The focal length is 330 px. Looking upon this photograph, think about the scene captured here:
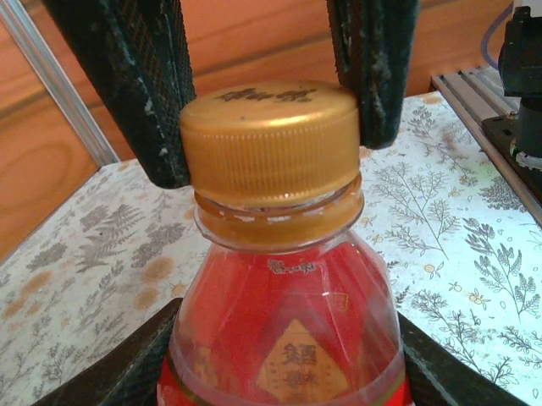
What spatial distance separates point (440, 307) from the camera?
250mm

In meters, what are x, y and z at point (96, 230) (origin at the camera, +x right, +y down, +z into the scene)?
(-0.273, 0.044, 0.514)

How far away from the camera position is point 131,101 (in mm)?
47

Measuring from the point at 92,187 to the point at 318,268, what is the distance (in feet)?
2.352

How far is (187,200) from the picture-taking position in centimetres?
50.6

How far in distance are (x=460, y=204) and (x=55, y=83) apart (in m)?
0.784

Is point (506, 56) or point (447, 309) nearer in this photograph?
point (447, 309)

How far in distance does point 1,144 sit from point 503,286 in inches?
30.42

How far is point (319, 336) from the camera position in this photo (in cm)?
5.6

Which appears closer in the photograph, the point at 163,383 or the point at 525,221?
the point at 163,383

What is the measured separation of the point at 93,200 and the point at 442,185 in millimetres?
580

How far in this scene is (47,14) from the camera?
630 mm

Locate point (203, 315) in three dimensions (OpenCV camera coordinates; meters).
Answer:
(-0.013, 0.022, 0.063)

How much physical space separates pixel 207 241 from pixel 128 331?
13.0 cm

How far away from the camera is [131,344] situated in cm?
6.1

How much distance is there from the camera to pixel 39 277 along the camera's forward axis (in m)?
0.453

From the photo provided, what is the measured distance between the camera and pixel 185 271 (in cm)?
37.2

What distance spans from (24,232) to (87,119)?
11.05 inches

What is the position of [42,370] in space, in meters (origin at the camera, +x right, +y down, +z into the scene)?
(-0.222, 0.163, 0.318)

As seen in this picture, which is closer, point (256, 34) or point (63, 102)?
point (256, 34)

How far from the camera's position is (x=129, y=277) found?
0.395 meters

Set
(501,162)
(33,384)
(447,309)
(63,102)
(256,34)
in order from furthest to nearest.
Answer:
(63,102) → (256,34) → (501,162) → (33,384) → (447,309)

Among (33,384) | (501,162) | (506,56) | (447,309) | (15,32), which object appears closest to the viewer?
(447,309)
